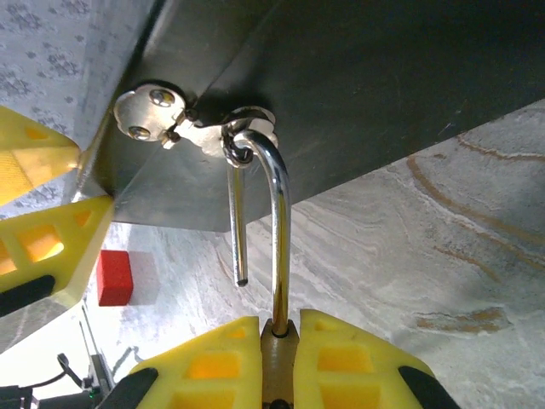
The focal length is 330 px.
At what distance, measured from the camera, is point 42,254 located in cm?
10.0

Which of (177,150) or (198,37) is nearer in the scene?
(198,37)

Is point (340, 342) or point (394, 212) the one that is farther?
point (394, 212)

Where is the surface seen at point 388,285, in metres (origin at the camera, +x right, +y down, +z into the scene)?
(0.037, 0.026, 0.106)

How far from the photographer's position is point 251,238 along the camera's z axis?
0.581 ft

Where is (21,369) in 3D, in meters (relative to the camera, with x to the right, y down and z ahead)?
(-0.448, 0.292, 0.586)

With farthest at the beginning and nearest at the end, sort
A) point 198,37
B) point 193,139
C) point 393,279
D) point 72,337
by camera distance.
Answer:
1. point 72,337
2. point 393,279
3. point 193,139
4. point 198,37

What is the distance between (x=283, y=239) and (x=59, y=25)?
72.8 cm

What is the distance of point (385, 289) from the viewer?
0.107 m

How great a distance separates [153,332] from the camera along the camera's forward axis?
11.20 inches

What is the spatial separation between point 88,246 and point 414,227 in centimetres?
10.2

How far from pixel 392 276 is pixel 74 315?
699 millimetres

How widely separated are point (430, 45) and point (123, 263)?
0.387 meters

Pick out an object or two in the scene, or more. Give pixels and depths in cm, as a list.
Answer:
- padlock (278, 362): 7.2 cm

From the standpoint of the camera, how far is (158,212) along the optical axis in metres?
0.136

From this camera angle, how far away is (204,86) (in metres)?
0.064

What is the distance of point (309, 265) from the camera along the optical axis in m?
0.138

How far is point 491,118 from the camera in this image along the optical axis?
0.087 m
